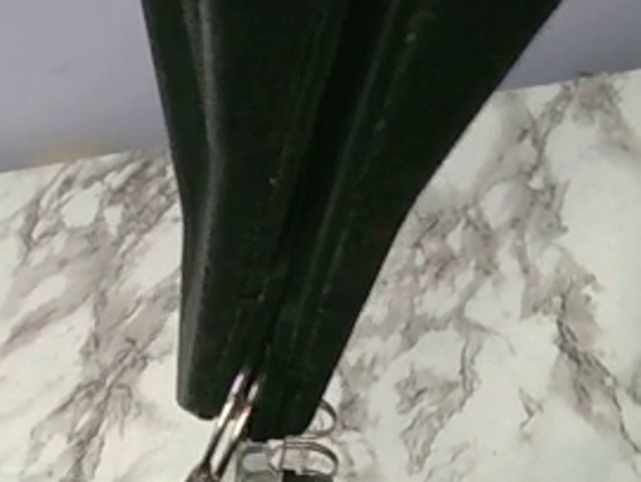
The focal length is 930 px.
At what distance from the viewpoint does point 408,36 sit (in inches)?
3.79

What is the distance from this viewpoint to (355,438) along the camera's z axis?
0.507m

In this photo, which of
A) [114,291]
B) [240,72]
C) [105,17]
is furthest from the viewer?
[105,17]

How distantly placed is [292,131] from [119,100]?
0.748m

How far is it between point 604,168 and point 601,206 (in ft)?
0.117

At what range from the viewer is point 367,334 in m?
0.565

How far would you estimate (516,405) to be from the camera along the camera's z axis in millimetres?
497

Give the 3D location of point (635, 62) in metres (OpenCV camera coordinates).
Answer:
(0.217, -0.122, 0.719)

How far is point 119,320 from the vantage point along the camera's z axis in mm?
644

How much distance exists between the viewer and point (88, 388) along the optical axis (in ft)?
1.963

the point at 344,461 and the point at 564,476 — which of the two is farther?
the point at 344,461

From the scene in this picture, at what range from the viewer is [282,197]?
0.345 ft

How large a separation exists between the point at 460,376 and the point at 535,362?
1.56 inches

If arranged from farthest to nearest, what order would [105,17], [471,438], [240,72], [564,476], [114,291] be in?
[105,17] → [114,291] → [471,438] → [564,476] → [240,72]

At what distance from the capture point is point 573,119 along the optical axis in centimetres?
66.6

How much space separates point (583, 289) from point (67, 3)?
46.9 centimetres

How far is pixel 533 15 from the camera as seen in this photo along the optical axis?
0.097 metres

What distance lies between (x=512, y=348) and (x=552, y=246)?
81 mm

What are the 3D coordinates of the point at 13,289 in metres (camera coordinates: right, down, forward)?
(-0.243, 0.037, 0.713)

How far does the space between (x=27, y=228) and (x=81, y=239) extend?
0.073 meters

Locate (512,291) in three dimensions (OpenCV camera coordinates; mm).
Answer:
(109, 31, 561)

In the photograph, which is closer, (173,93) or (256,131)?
(256,131)

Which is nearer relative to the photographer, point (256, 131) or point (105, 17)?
point (256, 131)
